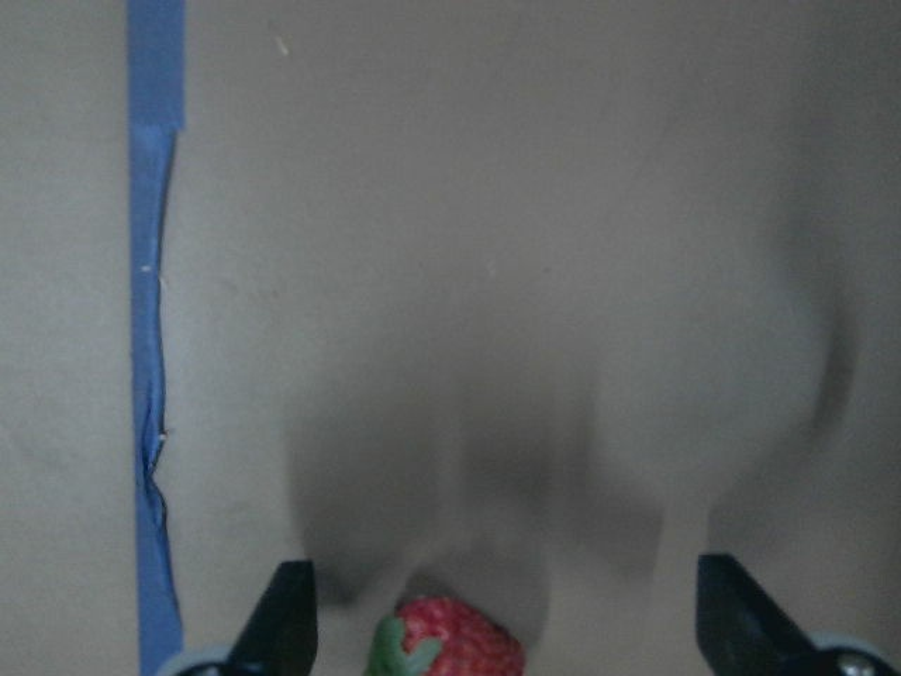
Right now, the strawberry @ [437, 634] is 31 mm from the gripper tips.
